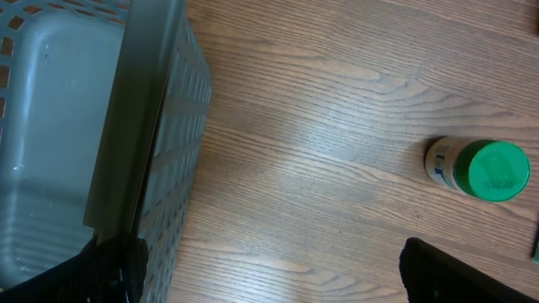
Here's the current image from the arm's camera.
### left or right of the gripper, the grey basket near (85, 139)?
left

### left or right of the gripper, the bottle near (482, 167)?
right

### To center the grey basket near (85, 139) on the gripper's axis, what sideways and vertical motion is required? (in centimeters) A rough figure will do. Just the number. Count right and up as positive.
-25, -7

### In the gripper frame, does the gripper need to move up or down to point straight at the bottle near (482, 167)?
down

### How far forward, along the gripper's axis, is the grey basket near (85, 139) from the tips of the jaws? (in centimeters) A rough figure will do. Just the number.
26

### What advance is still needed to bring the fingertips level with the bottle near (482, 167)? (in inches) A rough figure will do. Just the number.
7

